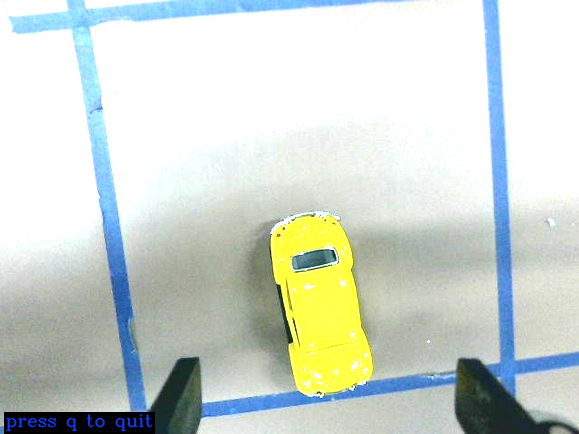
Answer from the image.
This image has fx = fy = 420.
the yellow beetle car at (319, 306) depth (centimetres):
22.8
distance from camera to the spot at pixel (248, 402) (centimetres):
26.8
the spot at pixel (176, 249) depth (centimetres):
25.3
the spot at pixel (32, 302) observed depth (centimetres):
25.1
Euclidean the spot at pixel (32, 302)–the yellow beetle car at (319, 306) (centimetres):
17.2
